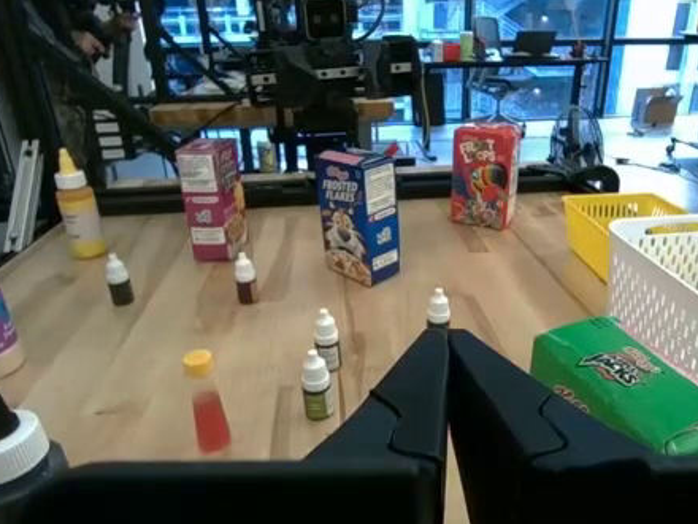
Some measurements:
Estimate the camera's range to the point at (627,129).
467.8cm
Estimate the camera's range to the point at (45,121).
69.3cm
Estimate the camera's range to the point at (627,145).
433.0cm
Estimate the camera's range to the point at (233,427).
34.4cm
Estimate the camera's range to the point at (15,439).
21.4cm
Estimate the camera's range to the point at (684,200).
307.2cm
